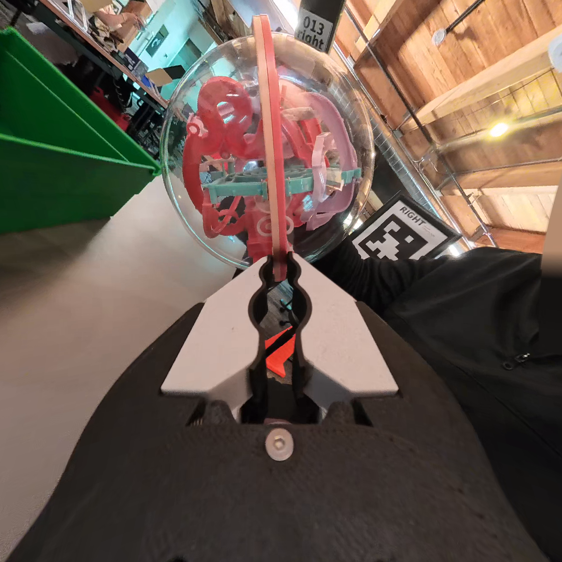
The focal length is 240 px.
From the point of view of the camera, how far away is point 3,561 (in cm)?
10.0

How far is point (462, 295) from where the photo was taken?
0.329 meters

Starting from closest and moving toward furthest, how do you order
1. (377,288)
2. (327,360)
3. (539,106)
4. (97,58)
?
1. (327,360)
2. (377,288)
3. (97,58)
4. (539,106)

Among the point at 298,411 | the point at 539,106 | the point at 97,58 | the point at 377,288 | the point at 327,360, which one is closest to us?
the point at 327,360

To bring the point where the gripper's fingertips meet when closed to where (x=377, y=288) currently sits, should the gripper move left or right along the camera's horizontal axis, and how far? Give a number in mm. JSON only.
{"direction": "right", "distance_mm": 185}

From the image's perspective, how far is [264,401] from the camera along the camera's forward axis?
1.109ft

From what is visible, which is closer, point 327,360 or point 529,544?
point 529,544

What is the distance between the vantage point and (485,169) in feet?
11.315

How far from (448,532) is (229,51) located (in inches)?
7.72

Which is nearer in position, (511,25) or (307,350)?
(307,350)

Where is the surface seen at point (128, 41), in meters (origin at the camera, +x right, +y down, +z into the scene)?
(-2.080, -3.271, 3.219)

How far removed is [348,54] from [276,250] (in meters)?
4.825

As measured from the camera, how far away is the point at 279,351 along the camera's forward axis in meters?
1.856

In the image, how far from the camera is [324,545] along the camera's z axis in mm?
37

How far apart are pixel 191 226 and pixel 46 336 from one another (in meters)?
0.134

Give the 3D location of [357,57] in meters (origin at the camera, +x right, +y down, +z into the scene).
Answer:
(1.057, -3.093, 3.268)

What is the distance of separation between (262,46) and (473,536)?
0.174m

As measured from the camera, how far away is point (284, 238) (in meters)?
0.129

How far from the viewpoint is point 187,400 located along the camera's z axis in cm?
6.2

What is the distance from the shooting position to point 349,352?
0.074 metres

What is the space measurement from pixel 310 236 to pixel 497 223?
542.0 centimetres

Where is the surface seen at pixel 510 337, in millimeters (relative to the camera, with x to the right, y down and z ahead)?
(251, 62, 258)

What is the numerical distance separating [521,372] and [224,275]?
46.5 centimetres

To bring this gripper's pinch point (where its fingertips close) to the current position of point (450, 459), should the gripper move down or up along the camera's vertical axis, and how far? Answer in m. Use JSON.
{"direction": "down", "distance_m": 0.054}

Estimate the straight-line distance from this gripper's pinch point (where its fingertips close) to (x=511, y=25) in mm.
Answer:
3609

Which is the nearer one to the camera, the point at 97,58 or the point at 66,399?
the point at 66,399

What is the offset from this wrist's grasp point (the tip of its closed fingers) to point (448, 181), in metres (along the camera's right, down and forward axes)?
(2.776, -1.629, 3.762)
